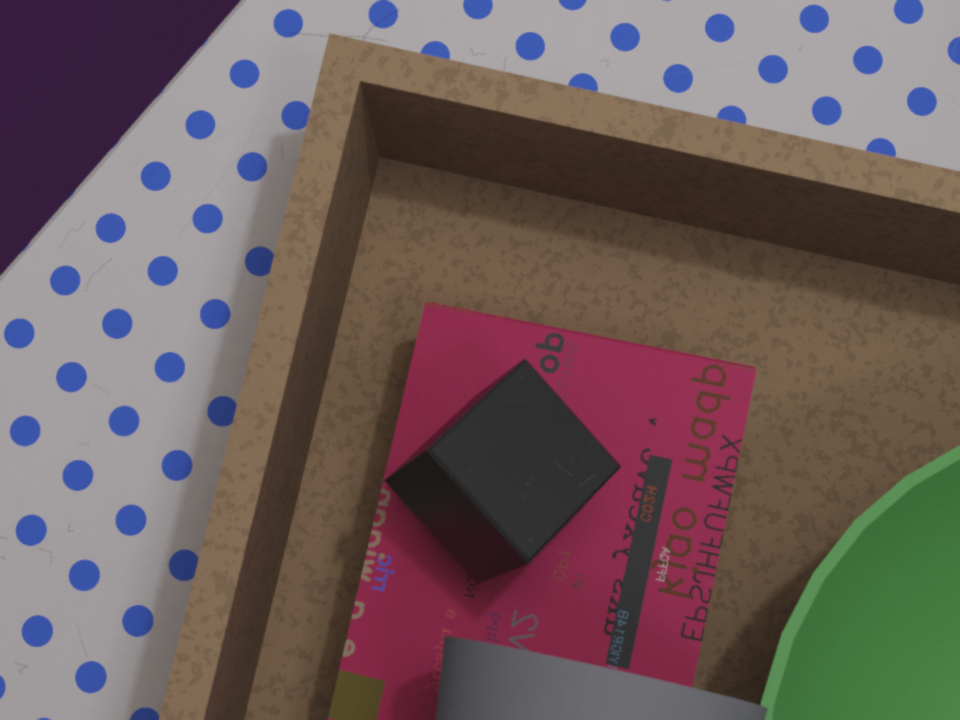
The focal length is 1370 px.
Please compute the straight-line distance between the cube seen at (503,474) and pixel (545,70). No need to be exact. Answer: roughly 16cm
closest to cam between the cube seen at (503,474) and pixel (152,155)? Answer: the cube seen at (503,474)
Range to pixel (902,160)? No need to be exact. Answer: roughly 35cm
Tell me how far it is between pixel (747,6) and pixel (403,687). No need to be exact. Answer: roughly 23cm
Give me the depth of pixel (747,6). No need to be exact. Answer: roughly 43cm
